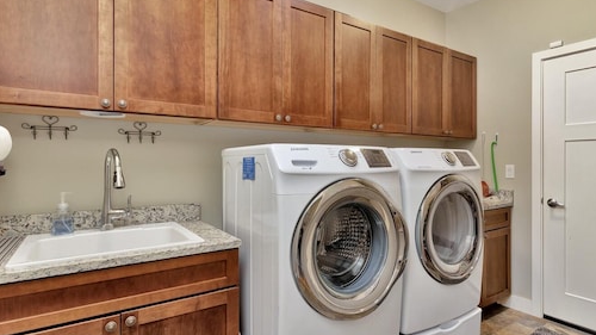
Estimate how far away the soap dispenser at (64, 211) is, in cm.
161.5
